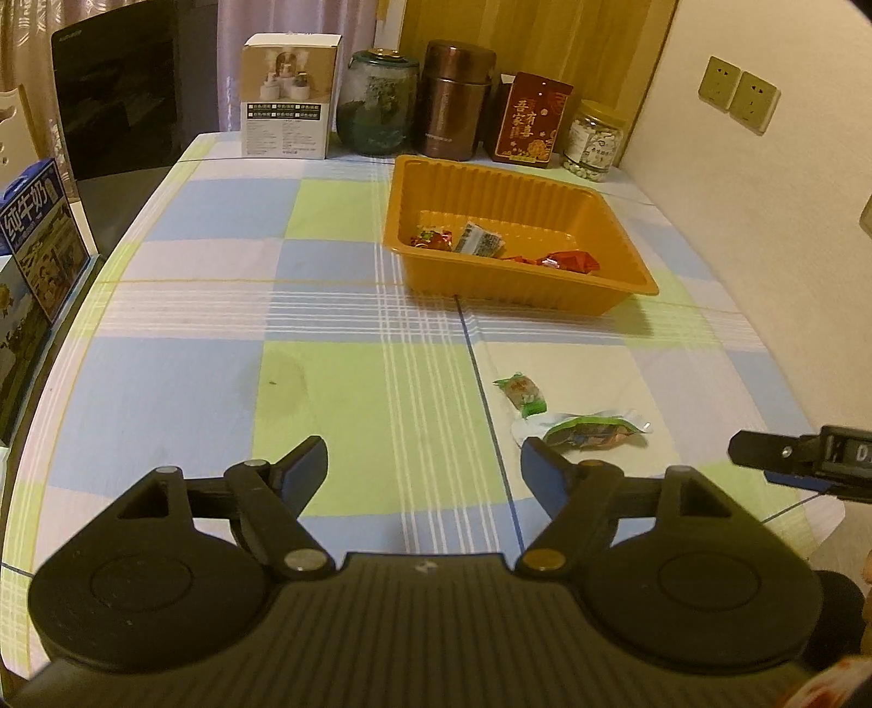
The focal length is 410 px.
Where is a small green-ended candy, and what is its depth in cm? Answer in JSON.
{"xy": [524, 394], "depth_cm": 31.4}
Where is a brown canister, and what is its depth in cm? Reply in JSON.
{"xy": [455, 98], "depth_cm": 54.5}
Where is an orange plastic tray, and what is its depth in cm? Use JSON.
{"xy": [633, 281], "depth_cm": 38.6}
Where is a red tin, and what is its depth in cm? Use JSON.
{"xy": [529, 120], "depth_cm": 59.0}
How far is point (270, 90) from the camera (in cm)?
45.9
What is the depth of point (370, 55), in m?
0.489
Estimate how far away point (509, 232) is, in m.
0.496
